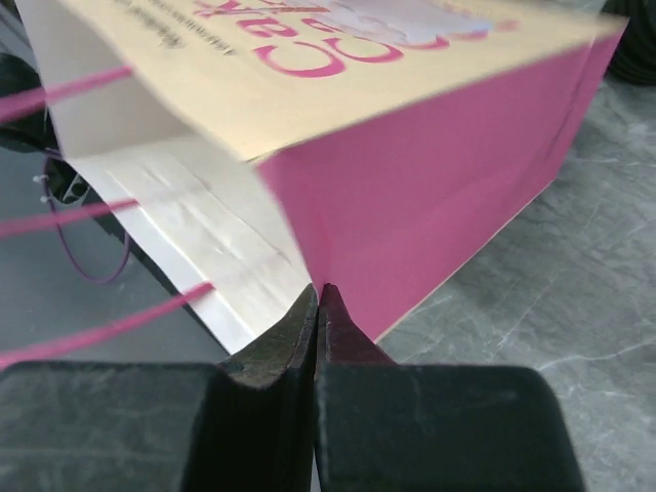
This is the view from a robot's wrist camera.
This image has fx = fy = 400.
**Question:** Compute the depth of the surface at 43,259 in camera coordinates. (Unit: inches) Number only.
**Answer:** 21.7

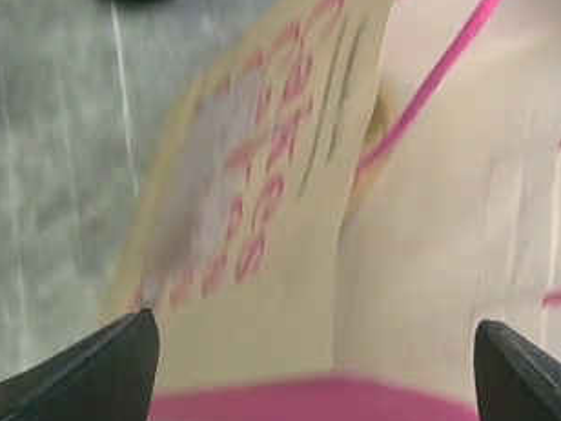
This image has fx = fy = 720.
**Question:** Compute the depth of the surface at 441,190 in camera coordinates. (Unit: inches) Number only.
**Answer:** 13.2

